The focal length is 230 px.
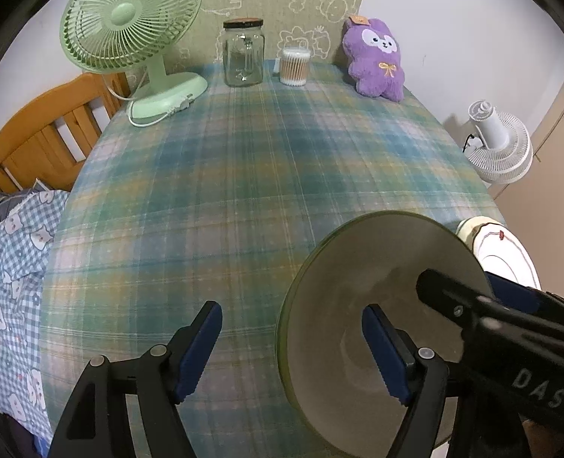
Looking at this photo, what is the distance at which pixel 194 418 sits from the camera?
13.0 centimetres

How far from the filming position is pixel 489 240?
18.3cm

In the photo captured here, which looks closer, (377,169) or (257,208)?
(257,208)

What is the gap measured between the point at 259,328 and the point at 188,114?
13.53 inches

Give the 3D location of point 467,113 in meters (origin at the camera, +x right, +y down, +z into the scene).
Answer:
(0.688, -0.458, 0.577)

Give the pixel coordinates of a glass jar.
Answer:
(243, 53)

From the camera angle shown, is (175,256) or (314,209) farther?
(314,209)

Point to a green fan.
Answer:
(131, 46)

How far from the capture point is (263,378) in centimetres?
15.5

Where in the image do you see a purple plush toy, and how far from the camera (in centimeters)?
(376, 61), 35.4 centimeters

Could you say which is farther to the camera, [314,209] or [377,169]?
[377,169]

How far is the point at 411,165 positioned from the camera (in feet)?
0.976

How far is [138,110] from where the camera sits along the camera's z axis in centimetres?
32.8

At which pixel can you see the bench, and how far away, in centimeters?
[251,177], 26.0 centimeters

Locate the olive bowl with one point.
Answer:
(341,294)

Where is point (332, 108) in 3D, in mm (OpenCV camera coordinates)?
(86, -214, 359)

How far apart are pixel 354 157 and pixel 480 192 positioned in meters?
0.255

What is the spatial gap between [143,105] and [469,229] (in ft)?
1.753

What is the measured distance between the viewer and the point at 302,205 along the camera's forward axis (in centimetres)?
24.3

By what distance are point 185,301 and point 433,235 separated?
196 mm

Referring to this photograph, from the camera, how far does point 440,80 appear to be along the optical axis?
0.483 metres

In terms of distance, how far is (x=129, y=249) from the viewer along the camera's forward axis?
0.669ft
